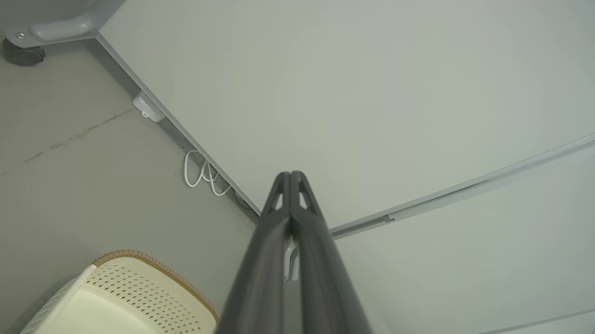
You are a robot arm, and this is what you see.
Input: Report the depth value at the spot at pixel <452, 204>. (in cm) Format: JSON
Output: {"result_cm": 83.2}
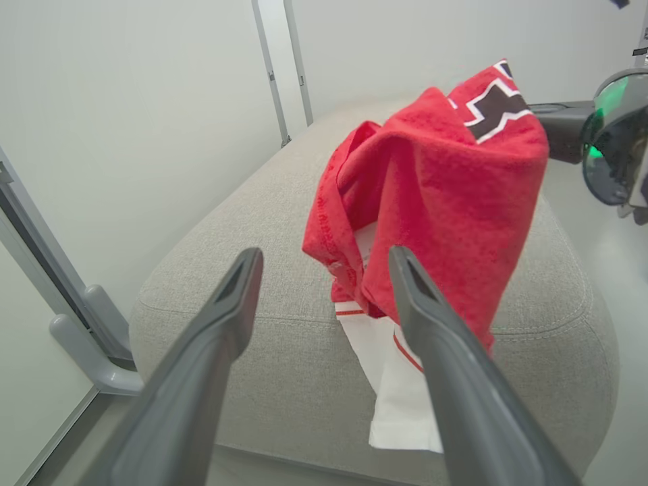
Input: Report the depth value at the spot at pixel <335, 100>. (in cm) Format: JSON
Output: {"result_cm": 140.5}
